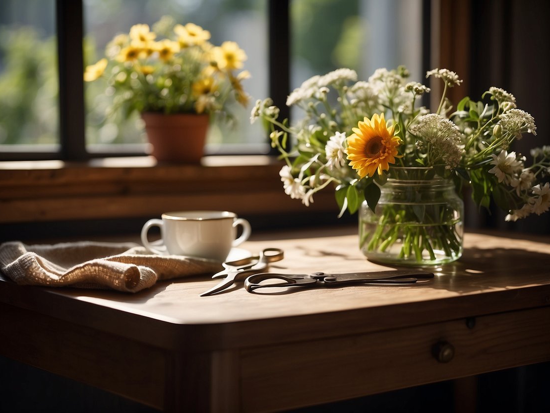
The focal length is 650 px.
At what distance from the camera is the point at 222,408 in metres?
0.80

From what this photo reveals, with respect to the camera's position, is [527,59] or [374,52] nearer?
[527,59]

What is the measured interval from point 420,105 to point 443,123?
955mm

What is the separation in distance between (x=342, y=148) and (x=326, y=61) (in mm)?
10243

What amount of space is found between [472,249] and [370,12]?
5830 millimetres

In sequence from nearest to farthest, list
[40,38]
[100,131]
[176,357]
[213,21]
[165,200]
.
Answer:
[176,357] < [165,200] < [100,131] < [40,38] < [213,21]

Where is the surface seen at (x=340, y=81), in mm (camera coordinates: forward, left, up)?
(1308, -133, 253)

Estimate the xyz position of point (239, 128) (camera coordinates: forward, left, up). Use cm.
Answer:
(171, 9, 21)

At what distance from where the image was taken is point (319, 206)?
5.80 feet

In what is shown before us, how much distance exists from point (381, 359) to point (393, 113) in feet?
1.65

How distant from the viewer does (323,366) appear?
88 cm

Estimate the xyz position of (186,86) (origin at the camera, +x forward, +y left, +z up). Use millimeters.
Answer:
(1607, 220, 298)

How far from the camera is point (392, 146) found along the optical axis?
1031 mm

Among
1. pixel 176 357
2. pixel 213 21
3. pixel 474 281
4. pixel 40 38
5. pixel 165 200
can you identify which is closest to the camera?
pixel 176 357

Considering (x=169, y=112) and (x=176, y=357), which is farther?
(x=169, y=112)

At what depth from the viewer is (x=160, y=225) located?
1216 millimetres

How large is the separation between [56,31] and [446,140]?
41.0 inches

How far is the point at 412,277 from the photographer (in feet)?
3.45

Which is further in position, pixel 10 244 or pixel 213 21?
pixel 213 21

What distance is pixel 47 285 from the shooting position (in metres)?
0.97

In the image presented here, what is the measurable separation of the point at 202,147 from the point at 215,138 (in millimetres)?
6165

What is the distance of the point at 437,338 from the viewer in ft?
3.14

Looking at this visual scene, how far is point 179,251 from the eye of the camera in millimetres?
1161
